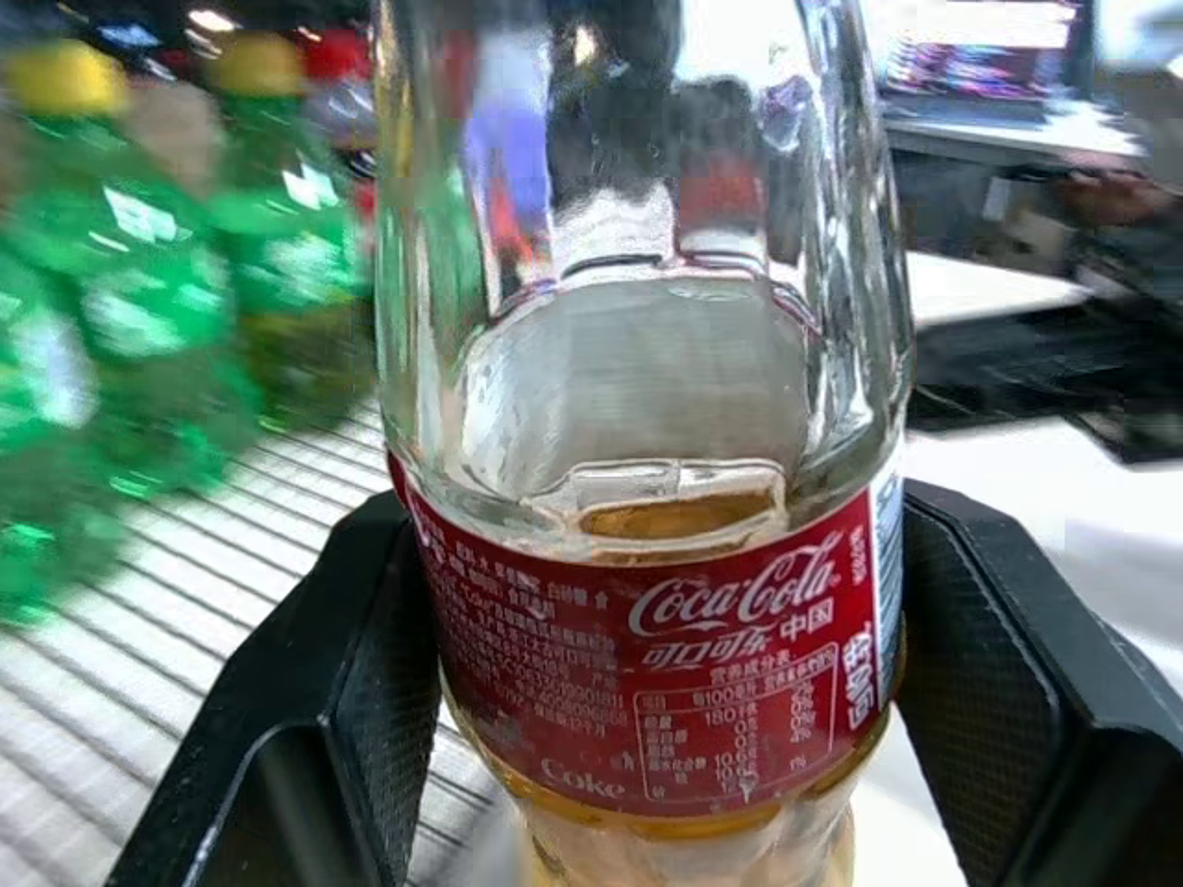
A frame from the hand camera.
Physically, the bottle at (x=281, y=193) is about 15.5 centimeters in length.
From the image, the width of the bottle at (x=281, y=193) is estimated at 5.1 centimeters.
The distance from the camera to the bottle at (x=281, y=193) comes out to 27.7 centimeters.
